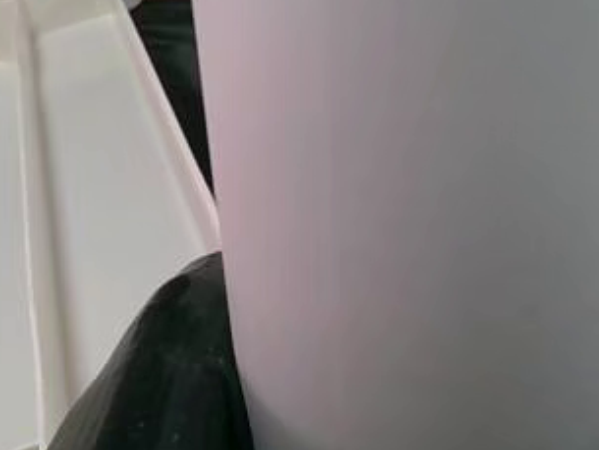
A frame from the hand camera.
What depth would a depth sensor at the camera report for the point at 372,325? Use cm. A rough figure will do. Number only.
6

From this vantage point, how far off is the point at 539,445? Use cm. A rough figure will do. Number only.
6

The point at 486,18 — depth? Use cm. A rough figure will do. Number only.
5

